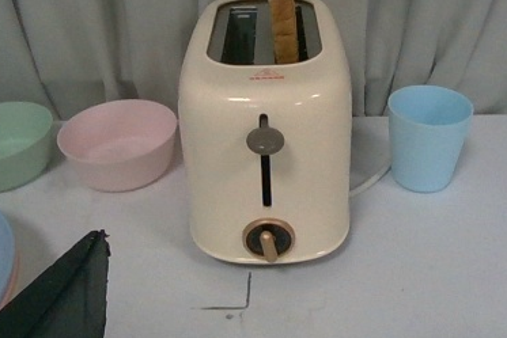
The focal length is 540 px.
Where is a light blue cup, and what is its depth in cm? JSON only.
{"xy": [430, 136], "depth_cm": 47.6}
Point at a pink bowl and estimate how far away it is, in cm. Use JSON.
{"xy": [118, 143], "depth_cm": 59.9}
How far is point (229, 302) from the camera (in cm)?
40.9
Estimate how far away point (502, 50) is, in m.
0.58
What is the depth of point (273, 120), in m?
0.36
